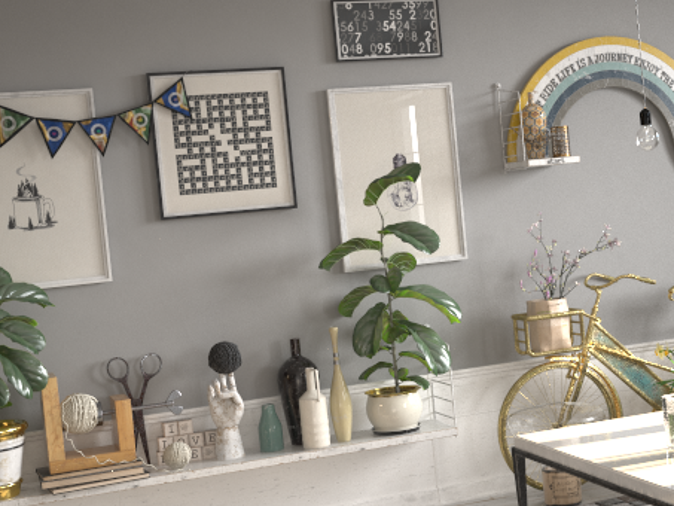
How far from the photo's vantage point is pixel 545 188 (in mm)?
6080

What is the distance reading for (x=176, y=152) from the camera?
561 centimetres

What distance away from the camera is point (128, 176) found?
18.3ft

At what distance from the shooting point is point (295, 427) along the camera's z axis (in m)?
5.61

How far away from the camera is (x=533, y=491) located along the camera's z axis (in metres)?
5.98

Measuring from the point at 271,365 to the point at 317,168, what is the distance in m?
0.87

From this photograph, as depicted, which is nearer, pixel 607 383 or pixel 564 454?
pixel 564 454

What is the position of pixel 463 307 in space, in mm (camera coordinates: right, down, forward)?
(576, 247, 5975)

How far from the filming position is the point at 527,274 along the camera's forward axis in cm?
606

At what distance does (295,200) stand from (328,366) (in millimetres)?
742

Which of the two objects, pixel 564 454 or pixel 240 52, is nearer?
pixel 564 454

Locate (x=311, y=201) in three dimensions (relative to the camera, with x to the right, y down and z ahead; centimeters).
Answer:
(-11, -22, 578)

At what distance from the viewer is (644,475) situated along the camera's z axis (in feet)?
12.5

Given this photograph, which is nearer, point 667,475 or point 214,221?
point 667,475

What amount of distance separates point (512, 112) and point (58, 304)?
217 cm

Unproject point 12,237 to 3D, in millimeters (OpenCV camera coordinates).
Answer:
(-1275, -63, 5438)

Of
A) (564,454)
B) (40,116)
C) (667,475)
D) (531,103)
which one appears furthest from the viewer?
(531,103)

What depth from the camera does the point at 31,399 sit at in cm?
549

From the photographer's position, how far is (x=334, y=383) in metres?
5.58

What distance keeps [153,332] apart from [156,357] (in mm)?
106

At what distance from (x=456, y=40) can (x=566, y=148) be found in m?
0.73

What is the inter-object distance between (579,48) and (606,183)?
0.65m

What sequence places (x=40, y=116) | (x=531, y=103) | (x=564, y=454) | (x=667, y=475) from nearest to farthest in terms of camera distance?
(x=667, y=475) < (x=564, y=454) < (x=40, y=116) < (x=531, y=103)
